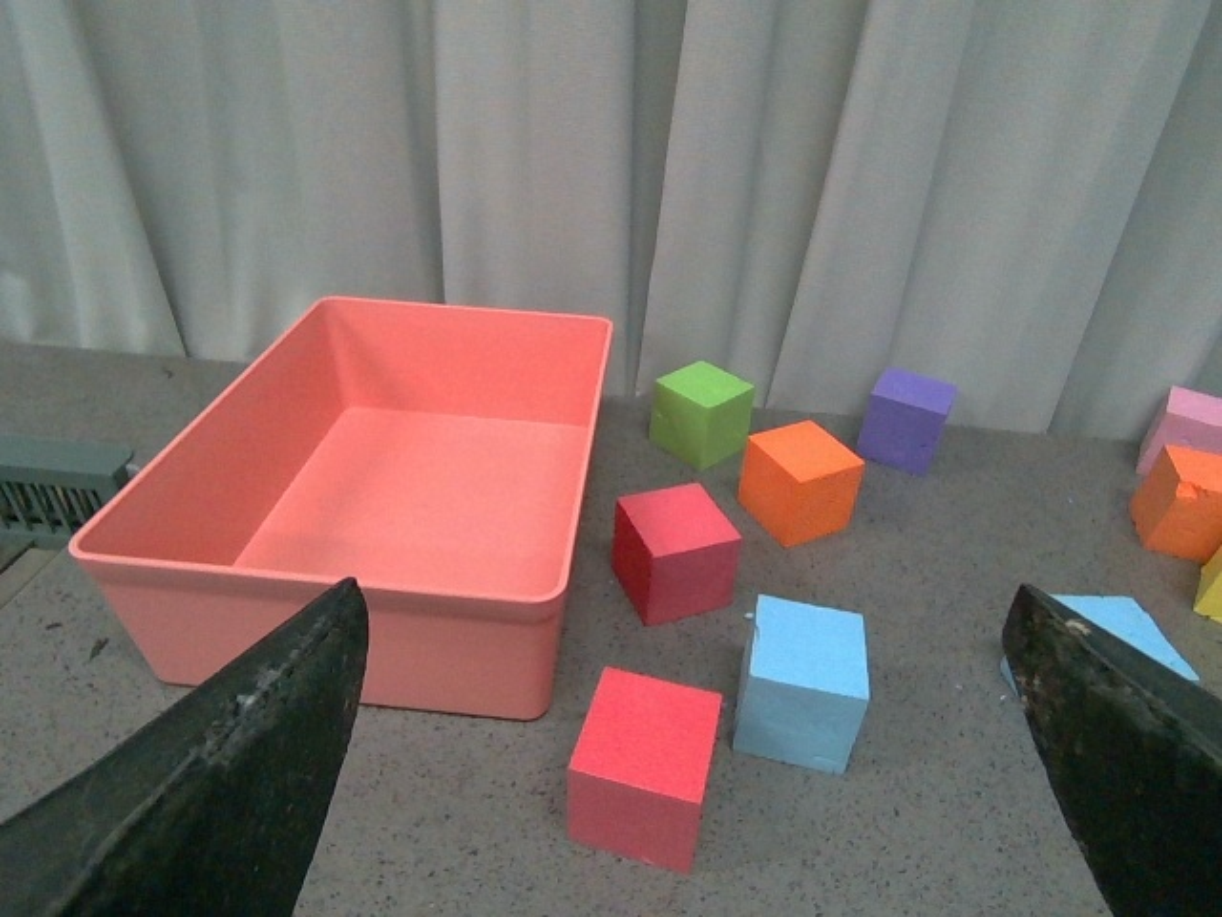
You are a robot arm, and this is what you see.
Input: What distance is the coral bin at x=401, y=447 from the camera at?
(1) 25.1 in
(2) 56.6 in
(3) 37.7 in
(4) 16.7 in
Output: 1
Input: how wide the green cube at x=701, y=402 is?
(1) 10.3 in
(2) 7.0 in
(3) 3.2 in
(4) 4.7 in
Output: 3
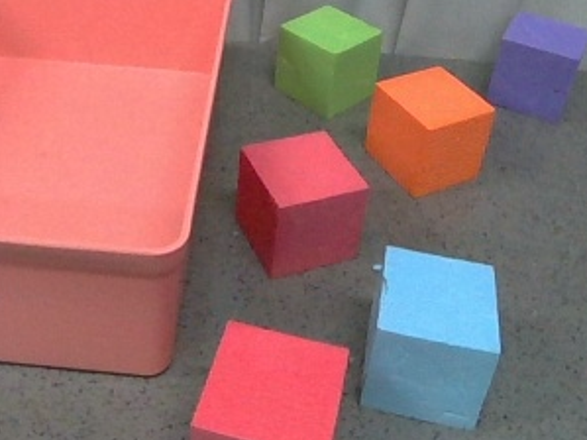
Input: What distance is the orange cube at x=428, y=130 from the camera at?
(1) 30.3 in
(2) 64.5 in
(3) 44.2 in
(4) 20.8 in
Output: 4
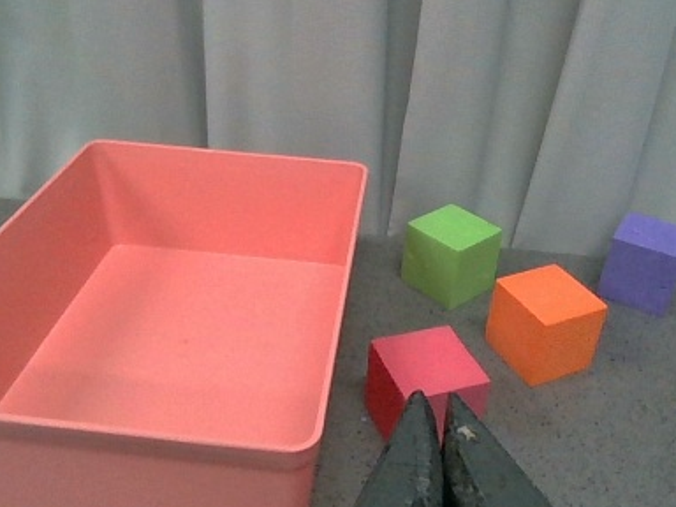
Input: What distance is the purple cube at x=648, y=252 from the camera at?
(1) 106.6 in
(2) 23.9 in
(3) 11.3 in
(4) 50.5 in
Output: 2
